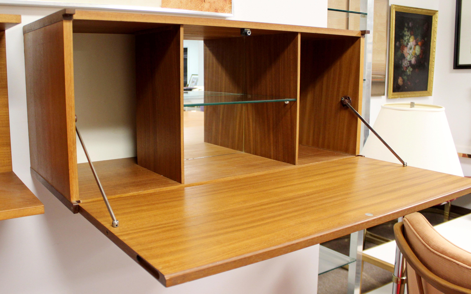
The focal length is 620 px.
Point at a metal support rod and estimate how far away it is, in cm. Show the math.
Position in the image: (98, 180)
Edges: (75, 115), (117, 226)
Apparent size = √((117 - 75)² + (226 - 115)²) = 119 px
True size ≈ 27.4 cm
Distance = focal length × true size / apparent size = 620 × 27.4 / 119 = 142.8 cm
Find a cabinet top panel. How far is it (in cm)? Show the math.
Position in the image: (188, 25)
Edges: (26, 25), (360, 32)
Apparent size = √((360 - 26)² + (32 - 25)²) = 334 px
True size ≈ 91.8 cm
Distance = focal length × true size / apparent size = 620 × 91.8 / 334 = 170.4 cm
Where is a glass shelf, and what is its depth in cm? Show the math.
Position in the image: (225, 98)
Edges: (183, 97), (295, 99)
Apparent size = √((295 - 183)² + (99 - 97)²) = 112 px
True size ≈ 34.6 cm
Distance = focal length × true size / apparent size = 620 × 34.6 / 112 = 191.5 cm
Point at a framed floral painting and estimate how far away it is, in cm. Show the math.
Position in the image: (412, 51)
Edges: (409, 96), (414, 8)
Apparent size = √((414 - 409)² + (96 - 8)²) = 88 px
True size ≈ 54.7 cm
Distance = focal length × true size / apparent size = 620 × 54.7 / 88 = 385.4 cm
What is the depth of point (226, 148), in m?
2.184
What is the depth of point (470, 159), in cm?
390.2
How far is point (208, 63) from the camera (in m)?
2.074
